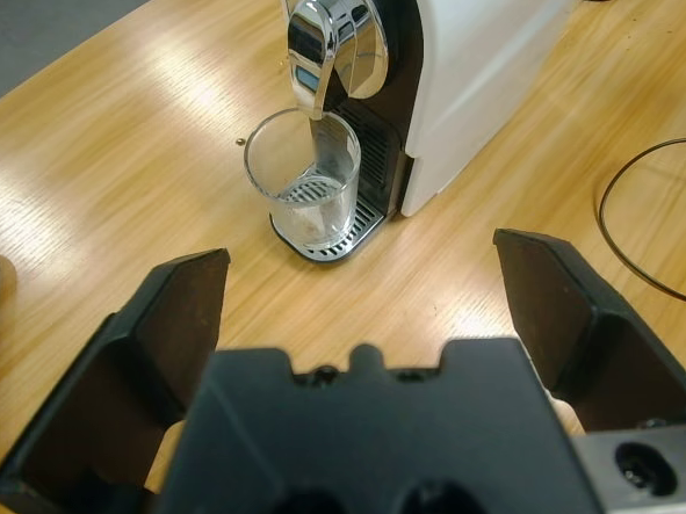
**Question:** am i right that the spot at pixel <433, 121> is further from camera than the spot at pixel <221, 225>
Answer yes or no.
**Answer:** no

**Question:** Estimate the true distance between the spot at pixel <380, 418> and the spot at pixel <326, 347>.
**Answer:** 24.1 cm

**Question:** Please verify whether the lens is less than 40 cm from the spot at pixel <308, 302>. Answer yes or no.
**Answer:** yes

